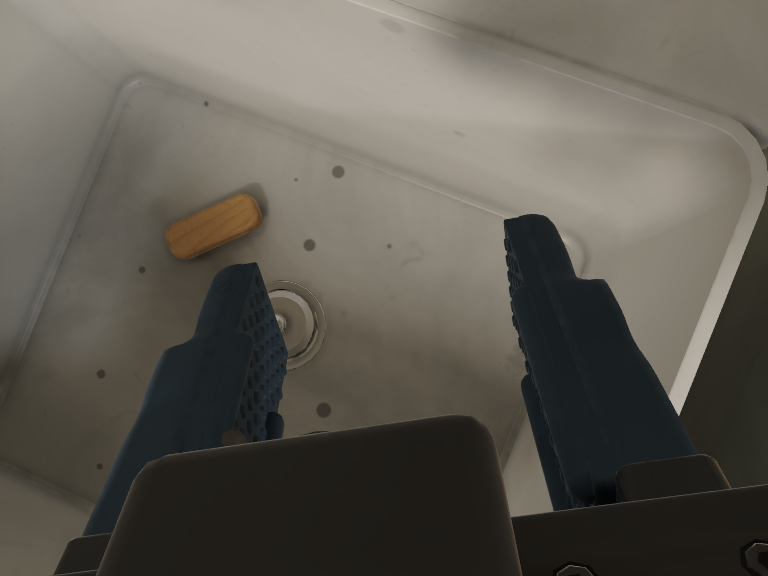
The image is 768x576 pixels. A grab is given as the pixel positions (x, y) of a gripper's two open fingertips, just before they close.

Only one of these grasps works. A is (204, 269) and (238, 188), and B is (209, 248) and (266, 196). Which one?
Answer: A

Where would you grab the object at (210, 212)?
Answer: [[210, 203], [231, 255]]

